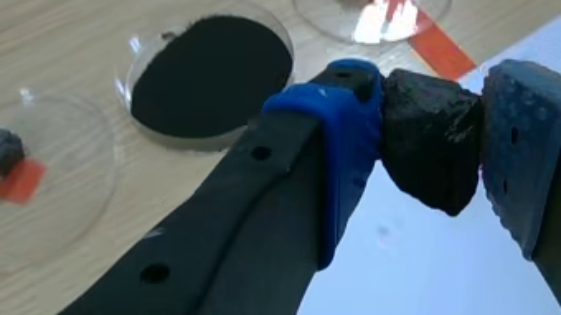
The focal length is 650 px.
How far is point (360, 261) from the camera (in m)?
0.28
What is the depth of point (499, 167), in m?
0.14
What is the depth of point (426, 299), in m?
0.27
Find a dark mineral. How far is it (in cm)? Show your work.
Position in the image: (431, 117)
Opposite edges: (430, 206), (434, 77)
Size in the image = √((434 - 430)² + (206 - 77)²) = 129 px
Real size ≈ 3.0 cm
Depth = focal length × real size / size in the image = 650 × 3.0 / 129 = 15.1 cm
